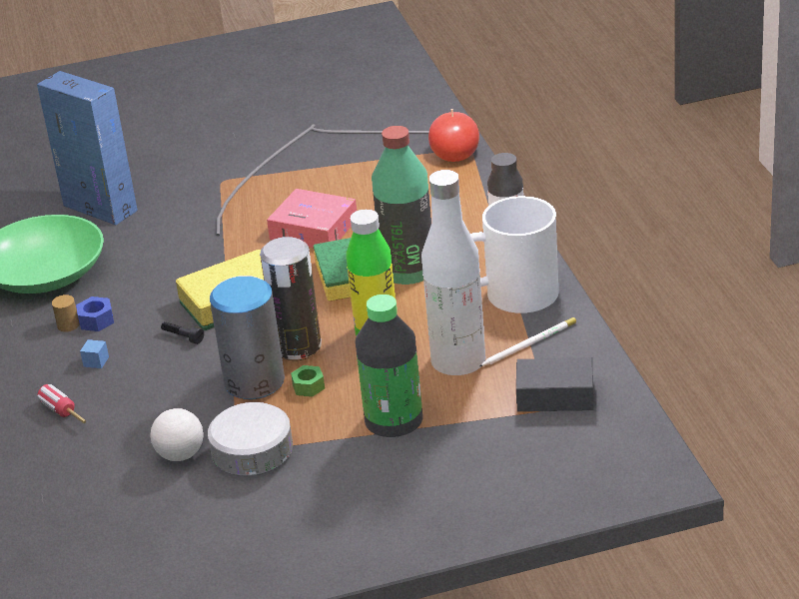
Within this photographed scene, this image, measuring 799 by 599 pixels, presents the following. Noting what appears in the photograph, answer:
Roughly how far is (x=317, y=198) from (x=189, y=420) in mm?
463

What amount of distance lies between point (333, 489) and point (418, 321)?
294 millimetres

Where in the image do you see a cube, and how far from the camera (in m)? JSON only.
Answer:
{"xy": [94, 353], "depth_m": 2.022}

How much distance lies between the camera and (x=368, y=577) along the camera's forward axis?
5.642 ft

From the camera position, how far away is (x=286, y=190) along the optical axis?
7.601ft

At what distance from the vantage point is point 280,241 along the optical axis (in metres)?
1.968

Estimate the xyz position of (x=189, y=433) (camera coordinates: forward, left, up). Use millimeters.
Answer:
(1856, 214, -137)

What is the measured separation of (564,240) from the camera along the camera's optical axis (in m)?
3.751

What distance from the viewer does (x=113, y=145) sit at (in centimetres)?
223.4

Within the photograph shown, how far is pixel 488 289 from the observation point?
2069 mm

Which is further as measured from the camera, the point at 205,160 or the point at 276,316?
the point at 205,160

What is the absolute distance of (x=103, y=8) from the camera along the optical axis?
4.862m

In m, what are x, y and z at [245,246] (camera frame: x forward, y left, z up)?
(2.216, 0.188, 0.065)

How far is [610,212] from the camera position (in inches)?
150.57

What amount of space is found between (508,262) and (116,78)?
842mm

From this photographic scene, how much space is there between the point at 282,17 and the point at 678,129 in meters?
1.088

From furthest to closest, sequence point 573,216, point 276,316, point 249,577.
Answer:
point 573,216 > point 276,316 > point 249,577

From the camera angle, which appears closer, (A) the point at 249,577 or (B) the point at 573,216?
(A) the point at 249,577
